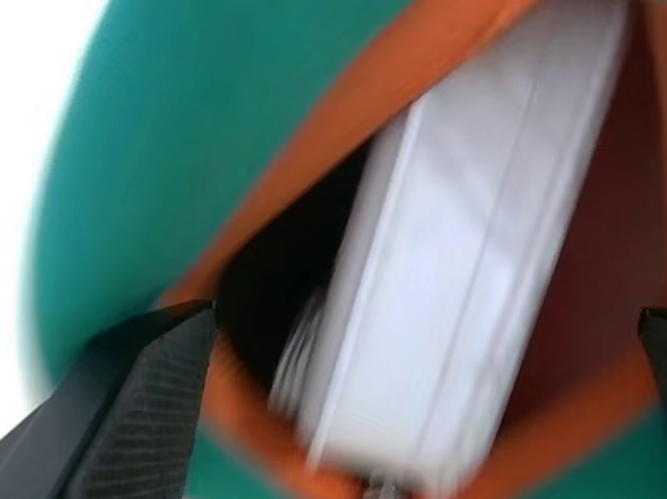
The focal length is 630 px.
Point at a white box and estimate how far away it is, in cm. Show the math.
Location: (468, 238)
Endpoints: (361, 473), (521, 20)
Apparent size = √((521 - 361)² + (473 - 20)²) = 480 px
Actual size ≈ 6.9 cm
Depth = focal length · actual size / apparent size = 630 · 6.9 / 480 = 9.1 cm
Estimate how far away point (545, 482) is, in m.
0.095
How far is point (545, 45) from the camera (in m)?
0.076
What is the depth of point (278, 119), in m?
0.074
